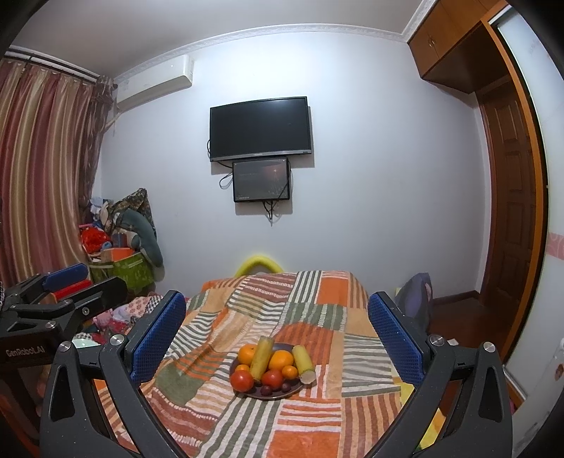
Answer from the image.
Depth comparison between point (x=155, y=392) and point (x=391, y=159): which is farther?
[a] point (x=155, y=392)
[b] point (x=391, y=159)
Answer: [b]
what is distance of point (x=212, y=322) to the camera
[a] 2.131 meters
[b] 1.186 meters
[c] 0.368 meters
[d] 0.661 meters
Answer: [d]
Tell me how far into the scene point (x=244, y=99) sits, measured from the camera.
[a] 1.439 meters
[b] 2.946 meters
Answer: [a]
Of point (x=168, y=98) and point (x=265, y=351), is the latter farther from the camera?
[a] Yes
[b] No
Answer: [b]
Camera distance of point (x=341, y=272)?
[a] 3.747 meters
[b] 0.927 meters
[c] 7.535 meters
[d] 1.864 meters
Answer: [b]
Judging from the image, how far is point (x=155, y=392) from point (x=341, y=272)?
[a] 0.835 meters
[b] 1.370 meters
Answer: [a]
